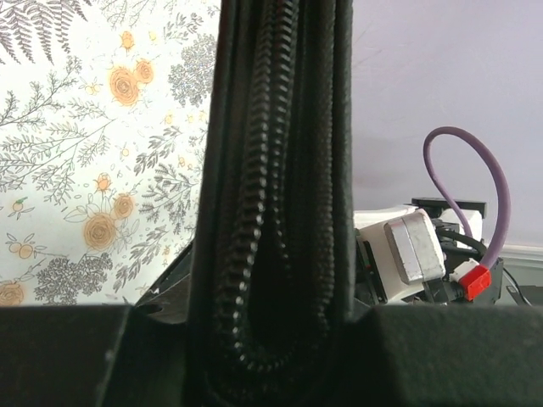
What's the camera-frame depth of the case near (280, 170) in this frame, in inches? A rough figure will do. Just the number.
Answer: 3
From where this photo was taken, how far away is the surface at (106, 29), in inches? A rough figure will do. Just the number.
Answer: 14
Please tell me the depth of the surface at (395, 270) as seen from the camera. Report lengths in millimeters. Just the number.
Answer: 237
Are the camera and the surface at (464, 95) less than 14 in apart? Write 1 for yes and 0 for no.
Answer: 0
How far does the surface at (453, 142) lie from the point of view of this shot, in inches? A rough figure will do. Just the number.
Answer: 26
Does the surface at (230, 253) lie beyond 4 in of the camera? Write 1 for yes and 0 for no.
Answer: 0
